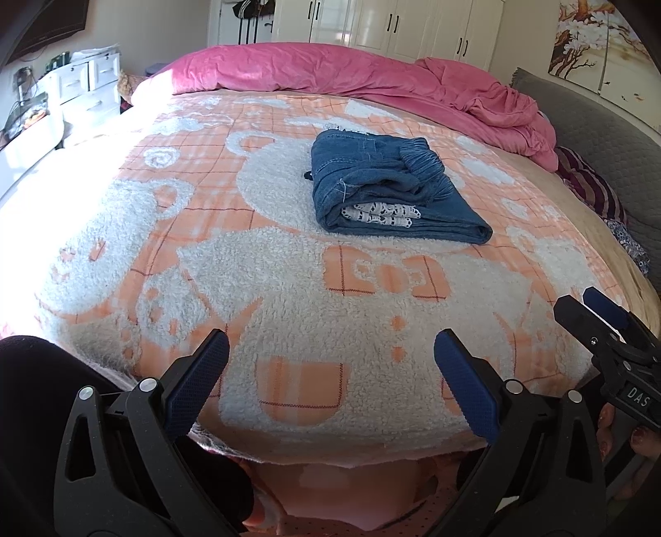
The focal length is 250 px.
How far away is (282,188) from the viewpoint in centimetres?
26.1

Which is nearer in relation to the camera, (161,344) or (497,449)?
(497,449)

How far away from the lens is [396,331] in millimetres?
168

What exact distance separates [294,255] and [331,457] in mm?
157

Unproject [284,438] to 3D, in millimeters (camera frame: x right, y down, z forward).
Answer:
(-30, 112, 134)

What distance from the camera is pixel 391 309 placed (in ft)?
0.58

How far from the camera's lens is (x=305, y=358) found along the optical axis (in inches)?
5.99

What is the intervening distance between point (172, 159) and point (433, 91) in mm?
866

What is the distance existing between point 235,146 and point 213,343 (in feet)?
1.05

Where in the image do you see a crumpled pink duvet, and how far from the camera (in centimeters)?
(372, 79), 70.1 centimeters

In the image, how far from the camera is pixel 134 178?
0.802ft

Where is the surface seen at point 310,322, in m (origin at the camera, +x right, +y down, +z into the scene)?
(-0.013, 0.038, 0.164)

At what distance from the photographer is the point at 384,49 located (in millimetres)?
1880

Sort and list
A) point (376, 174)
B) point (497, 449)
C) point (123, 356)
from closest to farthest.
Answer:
point (497, 449) < point (123, 356) < point (376, 174)

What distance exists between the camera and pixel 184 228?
19.8 centimetres

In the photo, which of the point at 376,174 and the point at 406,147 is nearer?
the point at 376,174

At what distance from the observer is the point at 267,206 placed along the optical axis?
0.23 metres

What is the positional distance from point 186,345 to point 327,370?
3.69 inches
